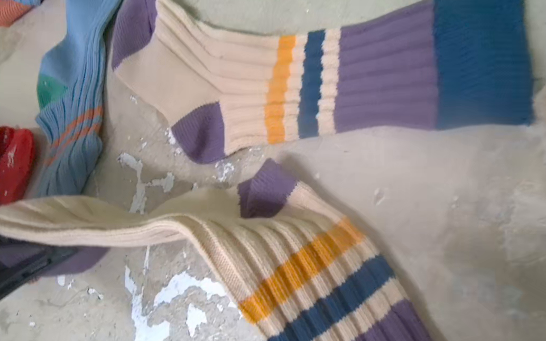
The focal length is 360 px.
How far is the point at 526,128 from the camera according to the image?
0.159 metres

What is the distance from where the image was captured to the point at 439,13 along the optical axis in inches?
7.35

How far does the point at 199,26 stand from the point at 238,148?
0.111 m

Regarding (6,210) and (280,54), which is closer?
(6,210)

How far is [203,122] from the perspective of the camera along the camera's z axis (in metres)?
0.246

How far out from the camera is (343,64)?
0.210 metres

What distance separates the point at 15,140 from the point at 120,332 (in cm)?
23.7

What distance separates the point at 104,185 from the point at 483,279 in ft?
0.899

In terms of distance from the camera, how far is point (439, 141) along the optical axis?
176mm

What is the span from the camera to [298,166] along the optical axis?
0.214 metres

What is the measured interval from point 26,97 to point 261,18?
0.303m

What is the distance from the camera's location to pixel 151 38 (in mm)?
313

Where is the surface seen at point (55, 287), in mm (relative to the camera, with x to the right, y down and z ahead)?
(-171, 87, 288)

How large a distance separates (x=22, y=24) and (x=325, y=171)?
471 millimetres

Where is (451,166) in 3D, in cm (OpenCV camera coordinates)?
(8.7, -0.2, 17.0)

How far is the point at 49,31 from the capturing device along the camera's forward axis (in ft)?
1.417

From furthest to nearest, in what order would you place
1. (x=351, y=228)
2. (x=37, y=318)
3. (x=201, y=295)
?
(x=37, y=318) → (x=201, y=295) → (x=351, y=228)

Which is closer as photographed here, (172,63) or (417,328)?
(417,328)

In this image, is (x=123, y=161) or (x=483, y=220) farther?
(x=123, y=161)

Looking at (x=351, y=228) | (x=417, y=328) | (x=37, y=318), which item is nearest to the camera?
(x=417, y=328)

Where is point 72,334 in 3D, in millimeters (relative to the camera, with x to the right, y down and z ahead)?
(-144, 111, 262)

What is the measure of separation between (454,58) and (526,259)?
94 millimetres

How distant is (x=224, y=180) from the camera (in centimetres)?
23.8
